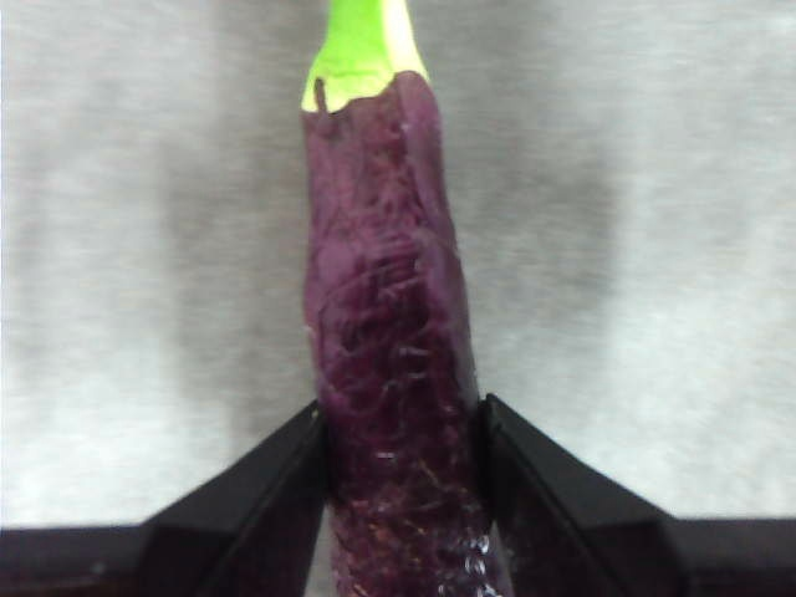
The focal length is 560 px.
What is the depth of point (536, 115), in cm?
14.0
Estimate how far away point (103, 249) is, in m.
0.136
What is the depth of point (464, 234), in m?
0.143
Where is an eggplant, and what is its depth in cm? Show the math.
Pixel: (392, 335)
Opposite edges: (305, 313), (465, 291)
Size in pixels = √((465 − 305)² + (313 − 291)²) = 162 px
Actual size ≈ 3.2 cm
Depth = focal length × actual size / size in pixels = 560 × 3.2 / 162 = 11.1 cm
